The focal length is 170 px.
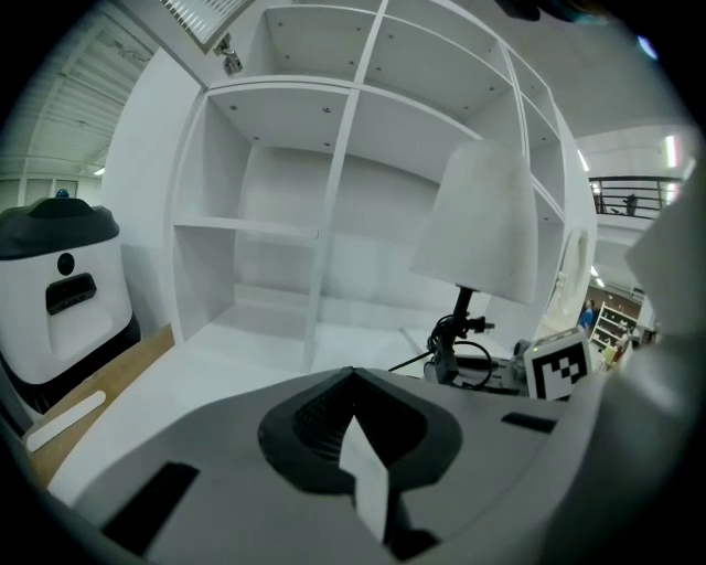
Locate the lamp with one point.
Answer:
(479, 221)

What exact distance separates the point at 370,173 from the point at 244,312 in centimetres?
53.6

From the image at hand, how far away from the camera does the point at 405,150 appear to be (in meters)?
0.316

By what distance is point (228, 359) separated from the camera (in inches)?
10.03

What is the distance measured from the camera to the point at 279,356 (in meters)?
0.303

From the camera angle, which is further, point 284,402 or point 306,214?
point 306,214

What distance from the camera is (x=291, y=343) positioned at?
1.161 ft

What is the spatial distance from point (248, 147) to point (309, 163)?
16.7 cm

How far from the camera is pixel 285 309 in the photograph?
49.2 cm

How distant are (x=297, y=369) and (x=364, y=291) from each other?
1.020 ft

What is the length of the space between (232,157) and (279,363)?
447 mm

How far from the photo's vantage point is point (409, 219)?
1.586 feet

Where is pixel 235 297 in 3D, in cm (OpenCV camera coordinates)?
(-35.3, 4.1, 44.2)

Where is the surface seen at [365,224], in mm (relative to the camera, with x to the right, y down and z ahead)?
(39, -176, 479)

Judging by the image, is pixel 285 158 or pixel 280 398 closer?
pixel 280 398

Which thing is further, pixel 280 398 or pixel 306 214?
pixel 306 214

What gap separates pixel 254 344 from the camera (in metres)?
0.315

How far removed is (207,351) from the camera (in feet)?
0.822
